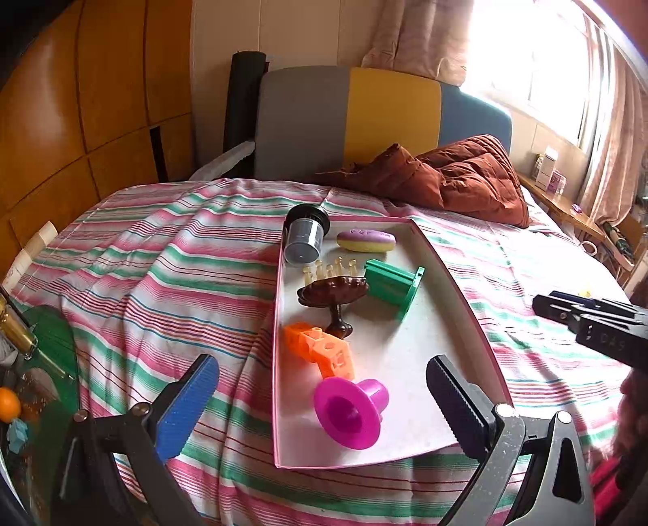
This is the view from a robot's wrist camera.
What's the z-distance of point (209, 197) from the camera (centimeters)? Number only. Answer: 45.5
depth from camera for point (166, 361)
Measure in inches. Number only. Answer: 7.9
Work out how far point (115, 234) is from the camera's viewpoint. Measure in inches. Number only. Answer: 14.0
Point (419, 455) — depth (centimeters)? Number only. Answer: 14.7
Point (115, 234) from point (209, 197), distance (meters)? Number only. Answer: 0.215
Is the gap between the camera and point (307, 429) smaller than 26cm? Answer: Yes.
